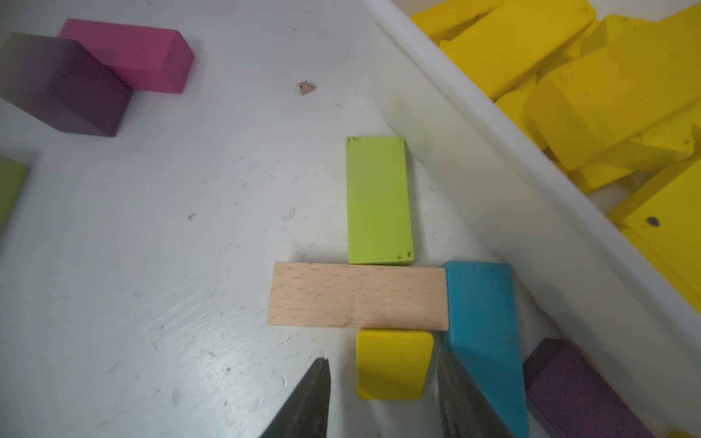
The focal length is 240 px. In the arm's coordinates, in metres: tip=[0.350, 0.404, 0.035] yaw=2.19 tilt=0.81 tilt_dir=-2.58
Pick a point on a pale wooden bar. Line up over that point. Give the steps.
Pale wooden bar: at (356, 296)
Where the gripper would land: (378, 369)
Offset right in the picture: about -0.009 m
Offset up in the picture: about 0.025 m
Picture right, in the arm's axes = (cos(yaw), sin(yaw)) = (cos(2.19), sin(2.19)) = (-0.580, 0.814)
Picture up, in the arm's axes = (-sin(yaw), cos(yaw)) = (-0.814, -0.580)
Move = offset right * picture right + offset up * picture up = -0.009 * (-0.580, 0.814) + 0.025 * (-0.814, -0.580) = (-0.015, -0.022) m
Target = tip + move = (0.350, 0.404) + (-0.015, -0.022) = (0.335, 0.382) m
Length of the move = sqrt((-0.015)^2 + (-0.022)^2) = 0.027 m
Lined up before the move (within 0.02 m)? 0.027 >= 0.02, so no
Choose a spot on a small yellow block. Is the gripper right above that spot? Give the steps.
Small yellow block: at (394, 366)
Where the gripper would land: (378, 369)
Offset right in the picture: about 0.006 m
Offset up in the picture: about 0.001 m
Picture right, in the arm's axes = (cos(yaw), sin(yaw)) = (cos(2.19), sin(2.19)) = (-0.580, 0.814)
Picture up, in the arm's axes = (-sin(yaw), cos(yaw)) = (-0.814, -0.580)
Move = offset right * picture right + offset up * picture up = 0.006 * (-0.580, 0.814) + 0.001 * (-0.814, -0.580) = (-0.004, 0.004) m
Target = tip + move = (0.350, 0.404) + (-0.004, 0.004) = (0.346, 0.408) m
Length of the move = sqrt((-0.004)^2 + 0.004^2) = 0.006 m
Lined up (within 0.02 m)? 0.006 < 0.02, so yes
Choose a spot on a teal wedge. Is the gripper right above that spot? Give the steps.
Teal wedge: at (482, 315)
Where the gripper would land: (378, 369)
Offset right in the picture: about 0.040 m
Offset up in the picture: about 0.018 m
Picture right, in the arm's axes = (cos(yaw), sin(yaw)) = (cos(2.19), sin(2.19)) = (-0.580, 0.814)
Picture up, in the arm's axes = (-sin(yaw), cos(yaw)) = (-0.814, -0.580)
Move = offset right * picture right + offset up * picture up = 0.040 * (-0.580, 0.814) + 0.018 * (-0.814, -0.580) = (-0.038, 0.022) m
Target = tip + move = (0.350, 0.404) + (-0.038, 0.022) = (0.312, 0.426) m
Length of the move = sqrt((-0.038)^2 + 0.022^2) = 0.044 m
Lined up (within 0.02 m)? 0.044 >= 0.02, so no
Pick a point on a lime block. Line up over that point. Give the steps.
Lime block: at (379, 201)
Where the gripper would land: (378, 369)
Offset right in the picture: about 0.000 m
Offset up in the picture: about 0.064 m
Picture right, in the arm's axes = (cos(yaw), sin(yaw)) = (cos(2.19), sin(2.19)) = (-0.580, 0.814)
Picture up, in the arm's axes = (-sin(yaw), cos(yaw)) = (-0.814, -0.580)
Move = offset right * picture right + offset up * picture up = 0.000 * (-0.580, 0.814) + 0.064 * (-0.814, -0.580) = (-0.052, -0.037) m
Target = tip + move = (0.350, 0.404) + (-0.052, -0.037) = (0.298, 0.367) m
Length of the move = sqrt((-0.052)^2 + (-0.037)^2) = 0.064 m
Lined up before the move (within 0.02 m)? 0.064 >= 0.02, so no
